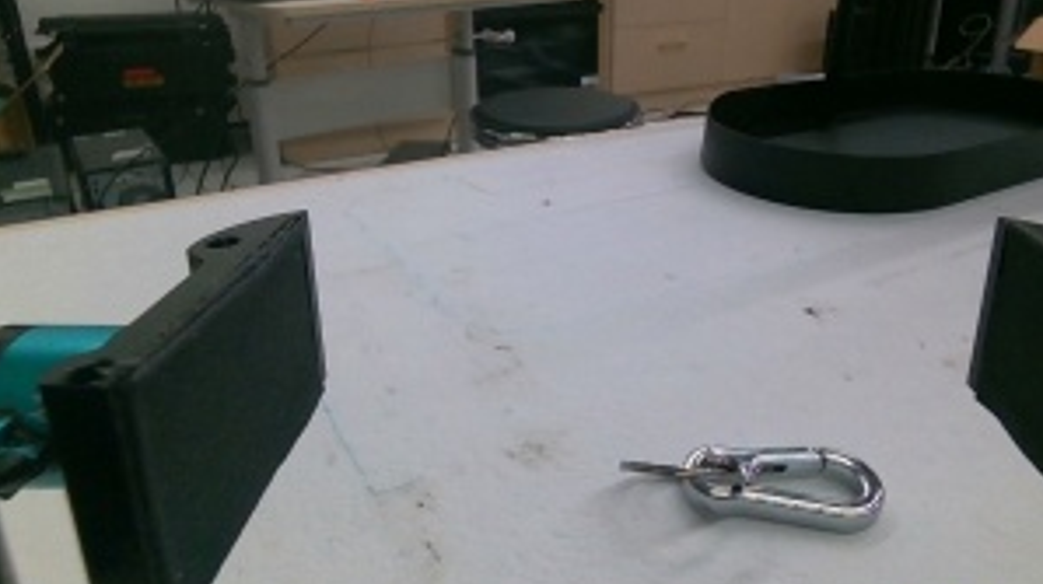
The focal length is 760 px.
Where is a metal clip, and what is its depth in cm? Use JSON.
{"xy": [782, 480], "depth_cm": 19.7}
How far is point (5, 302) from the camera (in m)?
0.290
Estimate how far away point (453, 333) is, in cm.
26.7
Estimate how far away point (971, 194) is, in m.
0.392
